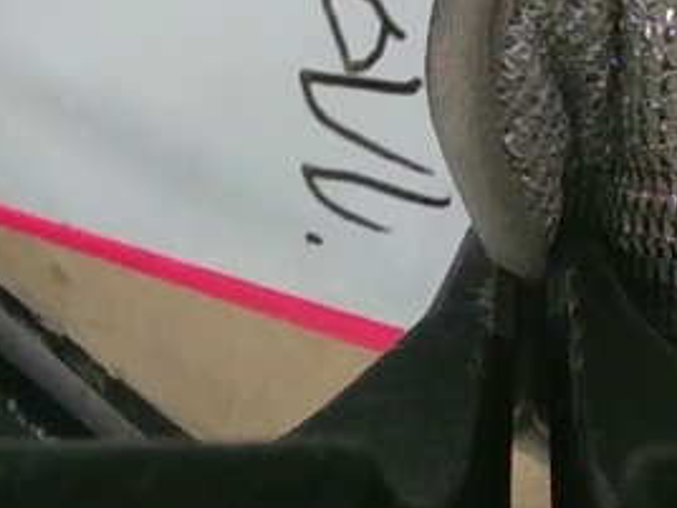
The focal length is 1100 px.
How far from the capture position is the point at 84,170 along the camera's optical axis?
0.838 feet

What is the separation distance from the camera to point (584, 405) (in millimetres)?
85

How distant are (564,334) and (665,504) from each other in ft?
0.223

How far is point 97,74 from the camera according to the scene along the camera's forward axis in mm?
238

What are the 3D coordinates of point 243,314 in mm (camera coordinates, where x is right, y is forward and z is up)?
(-18, 228, -12)

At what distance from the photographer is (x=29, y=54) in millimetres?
257

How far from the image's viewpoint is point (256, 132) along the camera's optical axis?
202mm

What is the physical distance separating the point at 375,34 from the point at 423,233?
33mm

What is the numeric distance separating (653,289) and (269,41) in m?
0.088

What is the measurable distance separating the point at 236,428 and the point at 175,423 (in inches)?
1.01

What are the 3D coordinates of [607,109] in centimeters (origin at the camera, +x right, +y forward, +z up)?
(3.2, 12.7, 1.7)

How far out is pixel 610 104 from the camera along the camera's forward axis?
12.7 cm

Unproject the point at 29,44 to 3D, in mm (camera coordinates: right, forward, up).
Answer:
(-67, 255, 47)

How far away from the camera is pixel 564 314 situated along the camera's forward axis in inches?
4.20

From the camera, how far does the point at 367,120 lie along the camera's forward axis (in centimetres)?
17.8

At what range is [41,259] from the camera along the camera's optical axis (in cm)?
28.9
